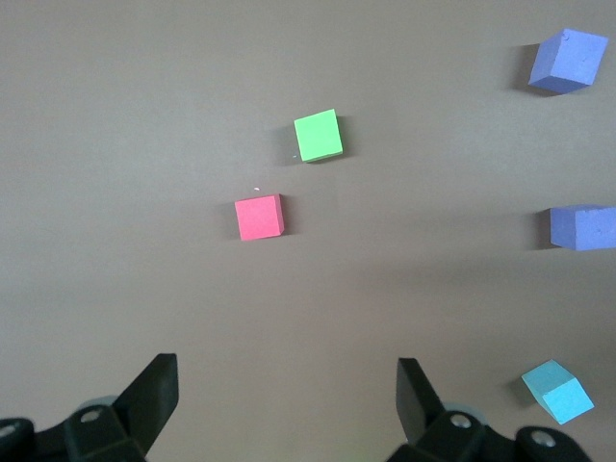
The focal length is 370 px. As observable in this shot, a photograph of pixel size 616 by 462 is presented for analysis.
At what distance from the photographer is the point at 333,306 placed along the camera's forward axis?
631 millimetres

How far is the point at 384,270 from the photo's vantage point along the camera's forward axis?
618 millimetres

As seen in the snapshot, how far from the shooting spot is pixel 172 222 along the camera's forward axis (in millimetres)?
623

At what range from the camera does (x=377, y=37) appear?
1.851 ft

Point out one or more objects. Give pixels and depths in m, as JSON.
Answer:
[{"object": "light blue block", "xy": [557, 392], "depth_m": 0.571}, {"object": "green cube", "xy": [318, 135], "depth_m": 0.541}, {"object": "red cube", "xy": [258, 217], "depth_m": 0.566}]

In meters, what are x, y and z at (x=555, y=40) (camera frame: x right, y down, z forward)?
(0.341, -0.271, 0.515)

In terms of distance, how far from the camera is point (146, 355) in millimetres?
661

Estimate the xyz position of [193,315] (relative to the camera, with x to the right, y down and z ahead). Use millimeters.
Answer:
(-203, 139, 646)

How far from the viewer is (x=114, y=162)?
0.612 meters

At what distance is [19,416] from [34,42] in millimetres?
657

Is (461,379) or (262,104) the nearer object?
(262,104)

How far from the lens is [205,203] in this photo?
2.018ft

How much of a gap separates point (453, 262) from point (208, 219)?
1.346 feet

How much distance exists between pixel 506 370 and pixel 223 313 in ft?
1.622

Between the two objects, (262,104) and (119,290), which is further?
(119,290)

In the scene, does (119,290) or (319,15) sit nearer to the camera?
(319,15)

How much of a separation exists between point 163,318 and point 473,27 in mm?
686

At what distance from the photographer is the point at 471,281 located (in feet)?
2.012
